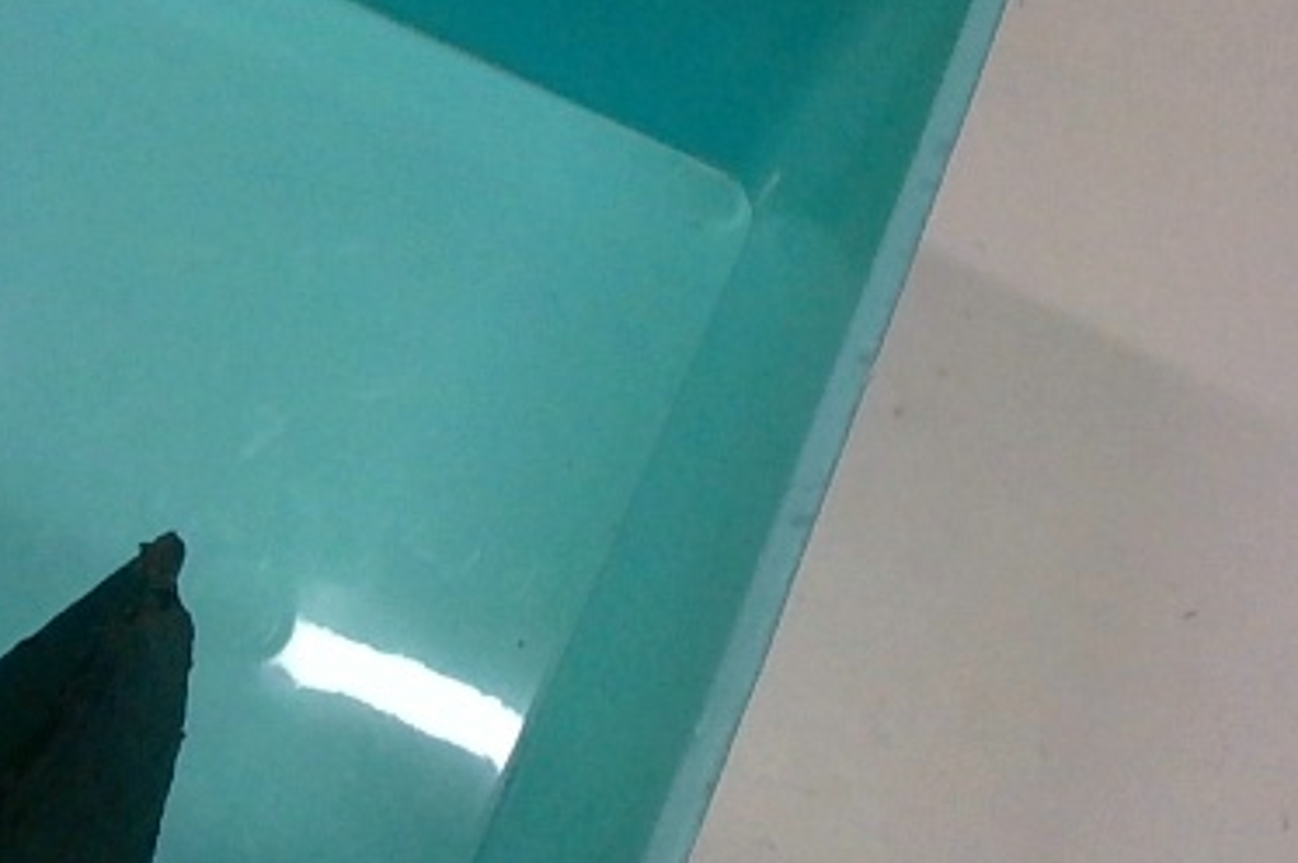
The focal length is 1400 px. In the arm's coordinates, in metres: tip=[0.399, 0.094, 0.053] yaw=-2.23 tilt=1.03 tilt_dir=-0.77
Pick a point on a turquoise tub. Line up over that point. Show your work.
Turquoise tub: at (203, 12)
Going straight down, the gripper lands at: (662, 711)
Gap right in the picture ≈ -0.075 m
Gap up in the picture ≈ 0.144 m
Picture right, in the arm's axes = (cos(yaw), sin(yaw)) = (cos(-2.23), sin(-2.23)) = (-0.612, -0.790)
Picture up, in the arm's axes = (-sin(yaw), cos(yaw)) = (0.790, -0.612)
Move = gap right * picture right + gap up * picture up = -0.075 * (-0.612, -0.790) + 0.144 * (0.790, -0.612) = (0.160, -0.029) m
Goal = tip + move = (0.399, 0.094) + (0.160, -0.029) = (0.559, 0.065) m
Length of the move = sqrt(0.160^2 + (-0.029)^2) = 0.163 m
Lined up before the move (within 0.02 m)? 0.163 >= 0.02, so no
